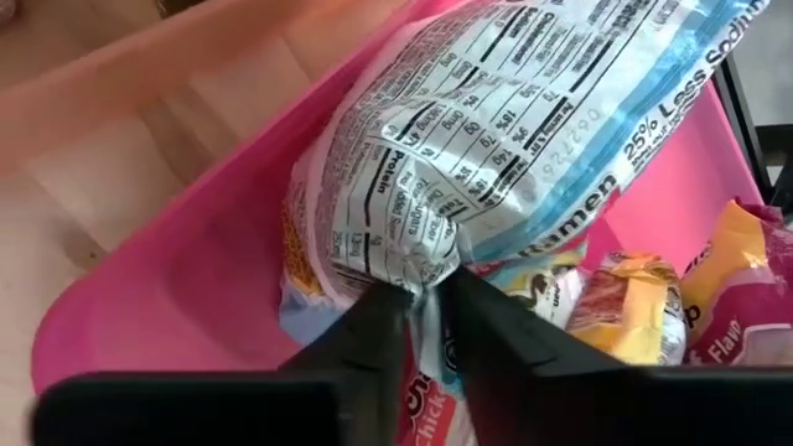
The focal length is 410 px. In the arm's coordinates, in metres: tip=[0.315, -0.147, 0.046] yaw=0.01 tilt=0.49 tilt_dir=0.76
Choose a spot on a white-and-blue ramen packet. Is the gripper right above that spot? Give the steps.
White-and-blue ramen packet: at (521, 138)
Spot straight below the gripper: (371, 261)
Gap right in the image ≈ 0.008 m
Gap up in the image ≈ 0.037 m
Image right, in the arm's axes = (cos(yaw), sin(yaw)) = (cos(0.01), sin(0.01)) = (1.000, 0.010)
Image up, in the arm's axes = (-sin(yaw), cos(yaw)) = (-0.010, 1.000)
Move = gap right × image right + gap up × image up = 0.008 × (1.000, 0.010) + 0.037 × (-0.010, 1.000) = (0.008, 0.037) m
Goal = tip + move = (0.315, -0.147) + (0.008, 0.037) = (0.323, -0.110) m
Distance to move = √(0.008² + 0.037²) = 0.038 m
Lined up (within 0.02 m)? 0.038 ≥ 0.02, so no
